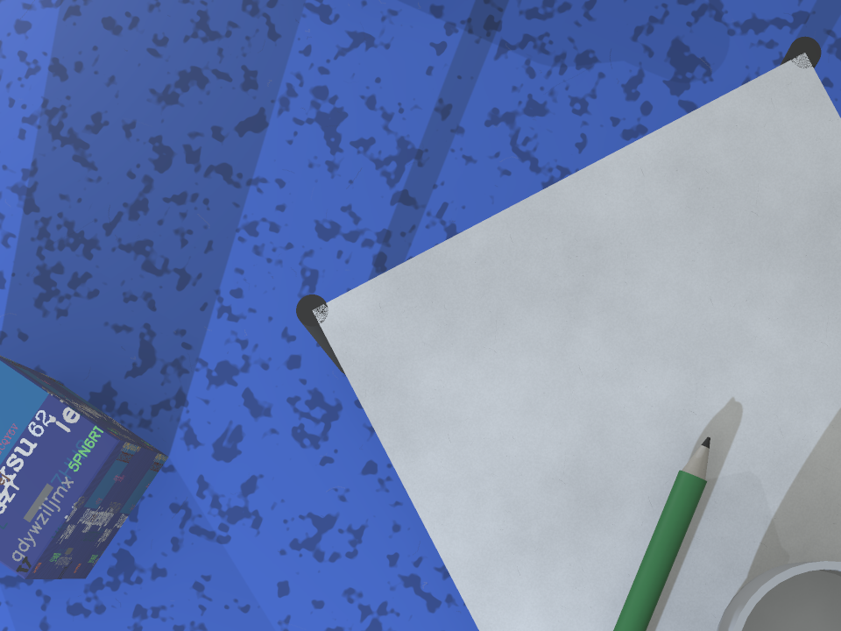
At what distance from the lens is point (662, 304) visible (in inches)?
50.53

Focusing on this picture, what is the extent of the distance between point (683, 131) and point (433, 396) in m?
0.144

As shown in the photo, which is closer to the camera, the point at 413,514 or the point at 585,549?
the point at 585,549

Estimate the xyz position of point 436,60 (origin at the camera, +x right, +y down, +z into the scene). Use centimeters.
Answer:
(0.8, -12.7, 161.4)

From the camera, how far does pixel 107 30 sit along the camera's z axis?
1.619 metres

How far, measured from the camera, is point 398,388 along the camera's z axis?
1.283m

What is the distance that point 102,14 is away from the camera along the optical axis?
5.315 ft

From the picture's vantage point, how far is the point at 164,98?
1.616 m

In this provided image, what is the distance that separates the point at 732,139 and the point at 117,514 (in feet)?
1.352

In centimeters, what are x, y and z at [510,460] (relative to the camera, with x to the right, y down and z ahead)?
(3.5, 5.7, 128.0)

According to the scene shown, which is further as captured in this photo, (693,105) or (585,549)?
(693,105)

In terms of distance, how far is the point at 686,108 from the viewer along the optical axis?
1609 mm

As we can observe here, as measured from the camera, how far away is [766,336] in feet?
4.204

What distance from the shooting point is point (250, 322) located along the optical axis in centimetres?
160.6

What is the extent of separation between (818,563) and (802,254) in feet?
0.489

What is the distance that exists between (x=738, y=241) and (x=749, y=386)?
58mm

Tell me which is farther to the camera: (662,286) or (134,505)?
(134,505)

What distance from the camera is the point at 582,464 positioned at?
127.9cm

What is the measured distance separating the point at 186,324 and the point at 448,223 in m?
0.139

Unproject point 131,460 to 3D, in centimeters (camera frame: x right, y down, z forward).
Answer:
(-13.1, 6.6, 147.8)

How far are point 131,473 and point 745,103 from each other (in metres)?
0.376
